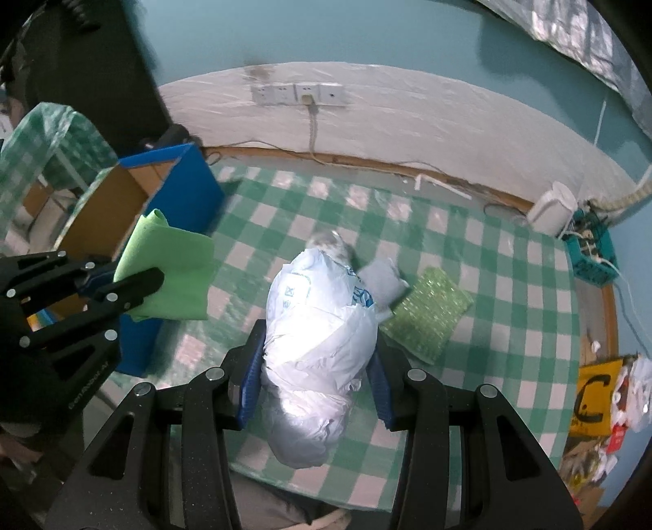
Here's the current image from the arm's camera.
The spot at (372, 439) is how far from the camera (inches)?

Roughly 8.4 inches.

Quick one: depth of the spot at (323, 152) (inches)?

Roughly 36.8 inches.

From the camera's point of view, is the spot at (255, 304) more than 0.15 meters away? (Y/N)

Y.

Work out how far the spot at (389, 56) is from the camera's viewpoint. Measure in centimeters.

Roughly 51.5 centimeters.

